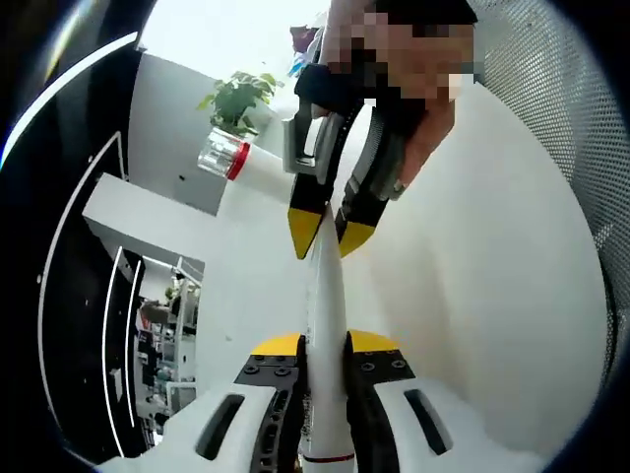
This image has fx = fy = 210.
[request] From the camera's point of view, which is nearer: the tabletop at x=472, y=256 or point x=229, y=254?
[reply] Going with the tabletop at x=472, y=256.
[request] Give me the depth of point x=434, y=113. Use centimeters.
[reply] It's about 8.2 cm away.
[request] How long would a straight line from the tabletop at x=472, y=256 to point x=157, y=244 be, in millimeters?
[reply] Roughly 2899 mm in a straight line.
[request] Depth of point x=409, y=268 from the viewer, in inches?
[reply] I'd estimate 6.2 in.
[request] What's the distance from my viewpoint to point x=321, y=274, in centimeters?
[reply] Its depth is about 12.3 cm.
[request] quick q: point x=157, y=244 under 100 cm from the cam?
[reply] no
